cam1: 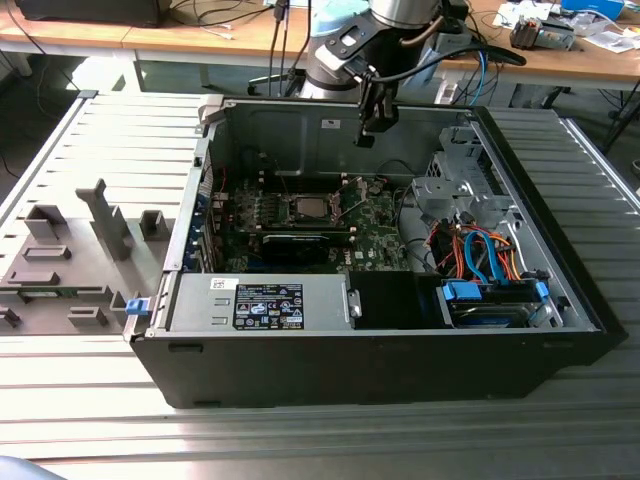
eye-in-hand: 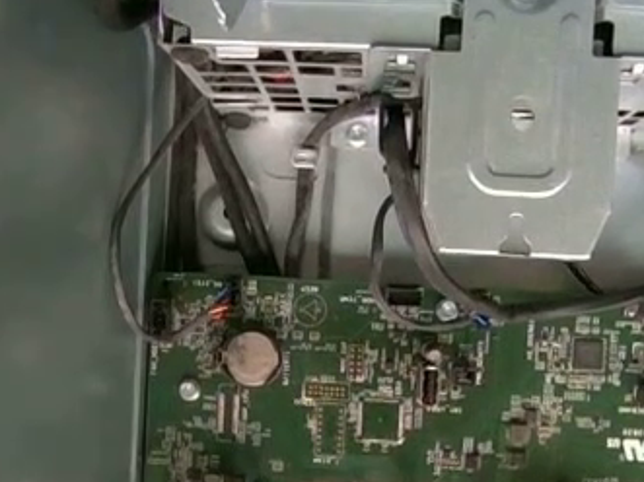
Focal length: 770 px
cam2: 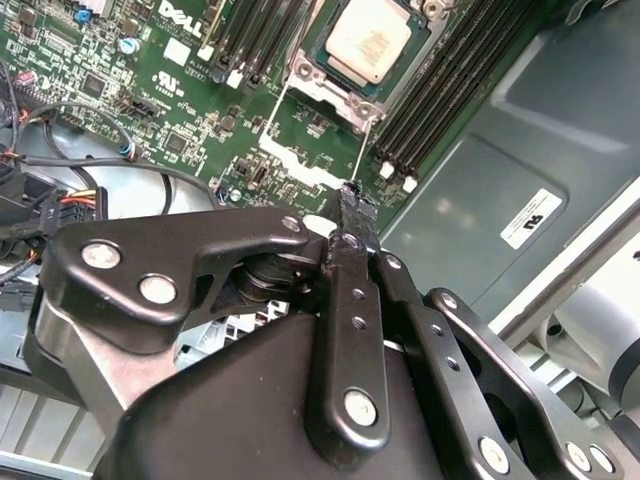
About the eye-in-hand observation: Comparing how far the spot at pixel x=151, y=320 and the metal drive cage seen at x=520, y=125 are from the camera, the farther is the spot at pixel x=151, y=320.
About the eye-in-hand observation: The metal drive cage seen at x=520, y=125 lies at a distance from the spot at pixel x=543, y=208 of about 23 mm.
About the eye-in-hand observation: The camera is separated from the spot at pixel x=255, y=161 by 309 mm.
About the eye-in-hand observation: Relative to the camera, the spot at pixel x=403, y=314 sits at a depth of 285 mm.
